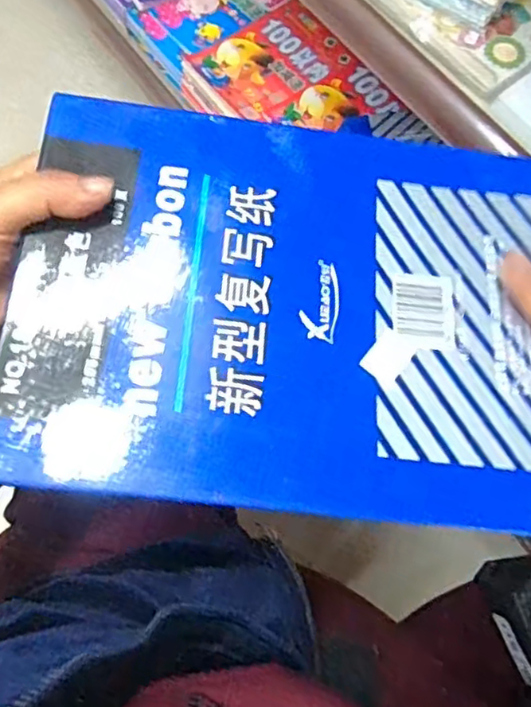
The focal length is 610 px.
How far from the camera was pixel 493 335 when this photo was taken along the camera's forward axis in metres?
0.290

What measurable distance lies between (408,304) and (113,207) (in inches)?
5.80

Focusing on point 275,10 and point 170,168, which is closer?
point 170,168

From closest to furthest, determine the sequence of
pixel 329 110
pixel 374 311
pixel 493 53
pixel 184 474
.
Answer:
pixel 184 474 < pixel 374 311 < pixel 493 53 < pixel 329 110

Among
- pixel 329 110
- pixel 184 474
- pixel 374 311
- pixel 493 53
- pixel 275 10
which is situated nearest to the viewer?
pixel 184 474

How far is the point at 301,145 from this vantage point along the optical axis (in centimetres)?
30.5

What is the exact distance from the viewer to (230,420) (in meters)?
0.267

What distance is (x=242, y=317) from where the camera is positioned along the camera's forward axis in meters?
0.280

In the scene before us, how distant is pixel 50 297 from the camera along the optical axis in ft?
0.886

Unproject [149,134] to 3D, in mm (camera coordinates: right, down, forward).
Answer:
(-58, -110, 294)

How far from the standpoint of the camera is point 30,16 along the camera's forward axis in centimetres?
108.5

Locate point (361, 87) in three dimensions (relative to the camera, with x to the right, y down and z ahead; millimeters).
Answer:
(117, -325, 721)

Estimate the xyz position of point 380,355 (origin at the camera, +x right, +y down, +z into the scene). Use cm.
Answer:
(5.2, 0.0, 28.2)

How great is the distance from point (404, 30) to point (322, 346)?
0.340 metres

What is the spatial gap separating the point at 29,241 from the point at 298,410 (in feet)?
0.474

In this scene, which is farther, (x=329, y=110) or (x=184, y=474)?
(x=329, y=110)

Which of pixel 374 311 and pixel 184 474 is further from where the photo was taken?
pixel 374 311

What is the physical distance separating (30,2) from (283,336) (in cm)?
114.2

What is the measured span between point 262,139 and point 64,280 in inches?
4.81

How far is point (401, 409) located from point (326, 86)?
57.1 centimetres

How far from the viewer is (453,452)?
0.272 m

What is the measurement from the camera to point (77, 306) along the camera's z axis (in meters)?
0.271

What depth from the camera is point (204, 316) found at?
0.279 meters
